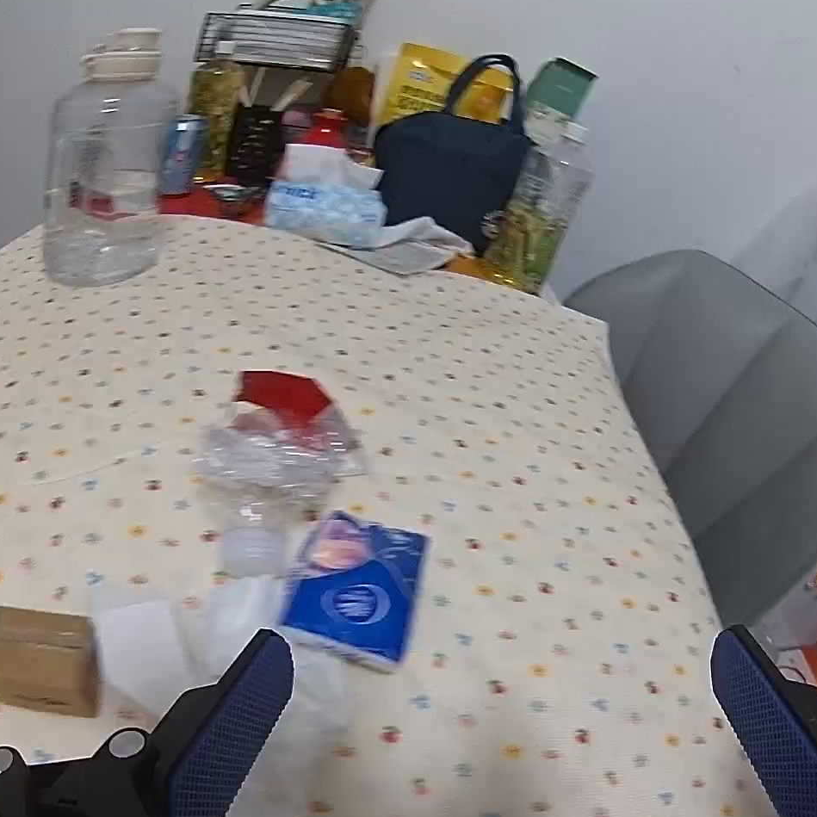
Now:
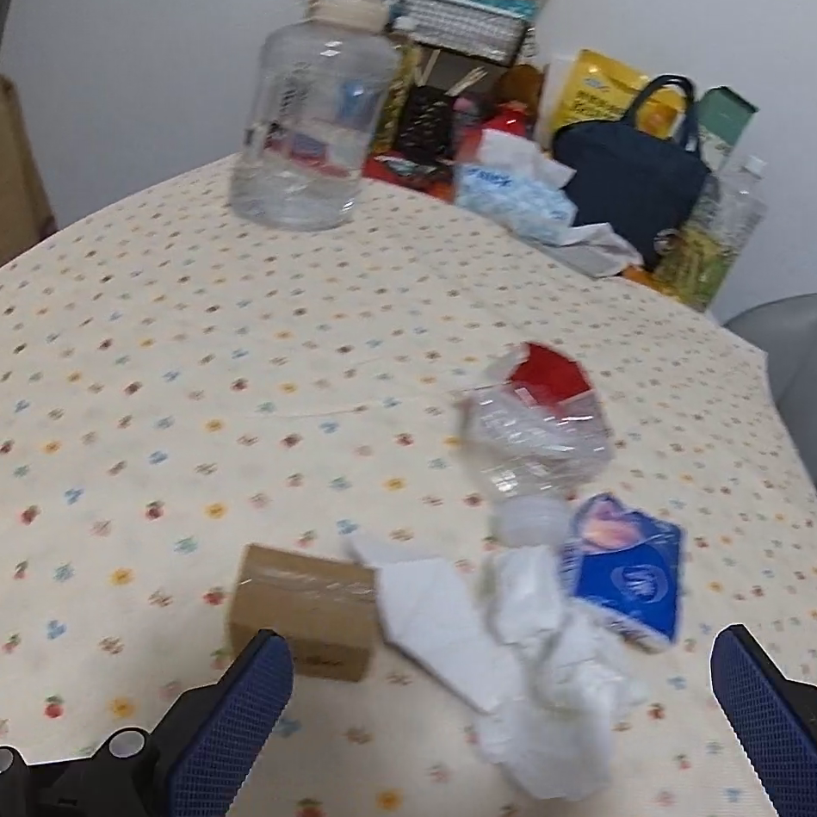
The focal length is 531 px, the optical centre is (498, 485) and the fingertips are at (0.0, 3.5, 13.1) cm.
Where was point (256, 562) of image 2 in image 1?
[2, 622]
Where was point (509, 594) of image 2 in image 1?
[213, 628]
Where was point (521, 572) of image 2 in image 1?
[230, 605]
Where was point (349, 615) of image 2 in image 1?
[61, 661]
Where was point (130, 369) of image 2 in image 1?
out of view
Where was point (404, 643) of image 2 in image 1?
[114, 683]
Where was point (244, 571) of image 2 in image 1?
out of view
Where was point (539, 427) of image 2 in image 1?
[251, 459]
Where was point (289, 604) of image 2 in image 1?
[17, 656]
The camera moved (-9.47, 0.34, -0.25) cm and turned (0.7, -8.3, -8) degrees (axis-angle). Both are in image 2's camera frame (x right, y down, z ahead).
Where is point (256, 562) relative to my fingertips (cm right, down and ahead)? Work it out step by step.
In image 1: (2, 622)
Lens distortion: too large to triangulate
Estimated depth ≈ 15.3 cm
Right of the camera ≈ -7.6 cm
Down from the camera ≈ 2.4 cm
From the fingertips = (right, down, depth) - fingertips = (-7.6, 2.4, 15.3) - (0.0, 3.5, 13.1) = (-7.6, -1.1, 2.2) cm
If I closed now, would that point be between the fingertips? no
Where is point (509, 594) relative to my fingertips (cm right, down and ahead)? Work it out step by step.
In image 1: (213, 628)
Lens distortion: too large to triangulate
Estimated depth ≈ 19.5 cm
Right of the camera = (x - centre x) * depth / focal length = (509 - 498) * 19.5 / 531 = 0.4 cm
Down from the camera = (y - centre y) * depth / focal length = (594 - 485) * 19.5 / 531 = 4.0 cm
From the fingertips = (right, down, depth) - fingertips = (0.4, 4.0, 19.5) - (0.0, 3.5, 13.1) = (0.4, 0.5, 6.4) cm
If I closed now, would that point be between the fingertips? no
